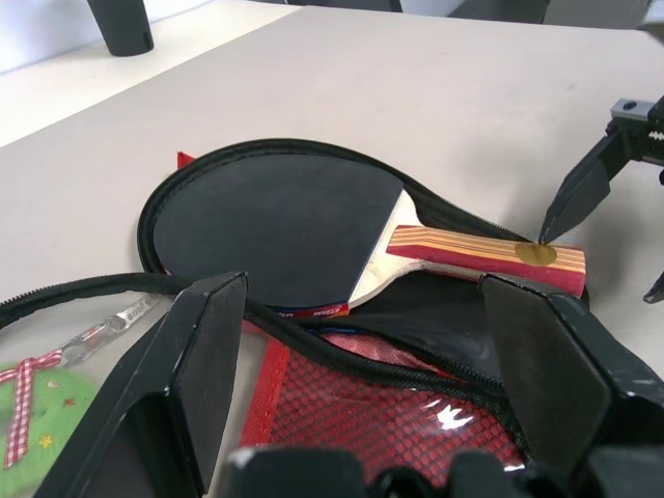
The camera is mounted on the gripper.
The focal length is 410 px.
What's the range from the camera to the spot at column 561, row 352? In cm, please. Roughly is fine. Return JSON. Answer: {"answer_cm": 7}
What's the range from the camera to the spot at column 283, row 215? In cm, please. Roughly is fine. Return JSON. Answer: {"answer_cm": 26}
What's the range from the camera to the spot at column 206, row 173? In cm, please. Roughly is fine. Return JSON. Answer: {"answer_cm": 30}
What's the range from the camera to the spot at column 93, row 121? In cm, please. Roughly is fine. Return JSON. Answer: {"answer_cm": 40}
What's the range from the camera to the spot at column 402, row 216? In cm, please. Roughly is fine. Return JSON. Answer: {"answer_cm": 25}
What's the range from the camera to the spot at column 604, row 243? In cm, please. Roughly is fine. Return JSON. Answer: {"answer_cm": 25}
